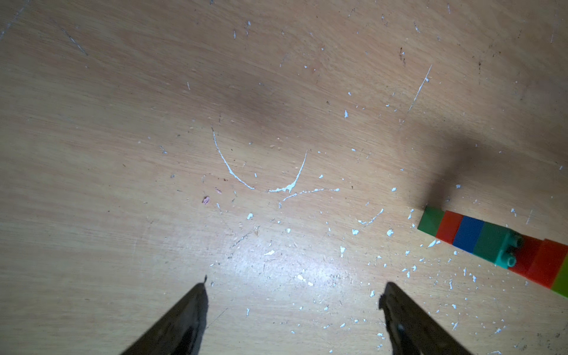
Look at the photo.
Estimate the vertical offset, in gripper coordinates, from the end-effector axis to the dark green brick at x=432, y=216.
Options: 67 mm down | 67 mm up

67 mm down

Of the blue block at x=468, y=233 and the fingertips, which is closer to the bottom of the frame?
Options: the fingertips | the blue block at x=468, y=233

the fingertips

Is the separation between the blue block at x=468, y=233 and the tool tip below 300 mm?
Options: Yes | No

Yes

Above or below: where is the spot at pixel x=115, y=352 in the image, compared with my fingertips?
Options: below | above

below

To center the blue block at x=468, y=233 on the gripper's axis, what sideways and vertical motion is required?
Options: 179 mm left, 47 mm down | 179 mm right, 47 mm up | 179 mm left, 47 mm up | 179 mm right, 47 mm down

179 mm right, 47 mm down

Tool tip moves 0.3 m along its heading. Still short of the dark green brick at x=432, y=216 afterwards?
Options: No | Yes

No

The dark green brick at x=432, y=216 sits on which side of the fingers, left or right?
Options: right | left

right

